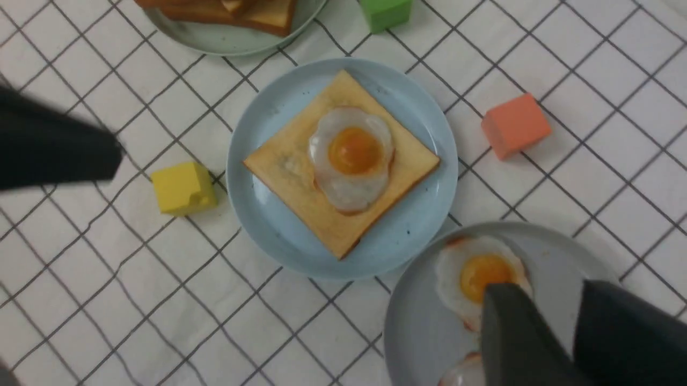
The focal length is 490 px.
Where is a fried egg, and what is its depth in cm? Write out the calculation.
Location: (351, 143)
Edges: (339, 210), (358, 109)
Size in pixels = sqrt((358 - 339)**2 + (210 - 109)**2) = 103 px
Physical size ~ 8.3 cm
Depth = focal length * physical size / size in pixels = 490 * 8.3 / 103 = 39.5 cm
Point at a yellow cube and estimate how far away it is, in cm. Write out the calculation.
Location: (182, 184)
Edges: (156, 197), (211, 181)
Size in pixels = sqrt((211 - 156)**2 + (197 - 181)**2) = 57 px
Physical size ~ 4.4 cm
Depth = focal length * physical size / size in pixels = 490 * 4.4 / 57 = 37.8 cm
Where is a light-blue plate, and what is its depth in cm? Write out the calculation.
Location: (394, 240)
Edges: (252, 101), (432, 236)
Size in pixels = sqrt((432 - 252)**2 + (236 - 101)**2) = 225 px
Physical size ~ 18.6 cm
Depth = focal length * physical size / size in pixels = 490 * 18.6 / 225 = 40.5 cm
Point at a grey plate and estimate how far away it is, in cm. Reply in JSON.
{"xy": [428, 341], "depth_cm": 38.3}
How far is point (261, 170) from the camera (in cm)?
39.5
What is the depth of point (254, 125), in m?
0.412
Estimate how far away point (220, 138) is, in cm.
42.0
